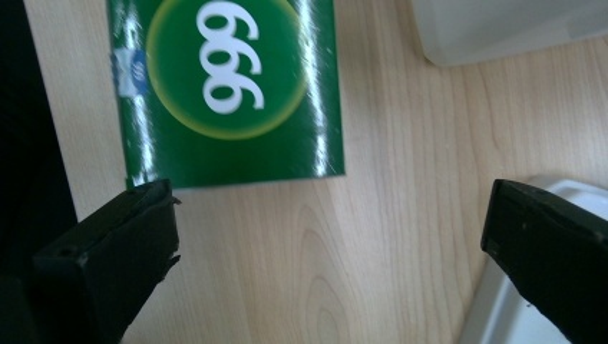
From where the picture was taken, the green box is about 4.1 inches away.
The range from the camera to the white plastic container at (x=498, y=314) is 7.7 inches.
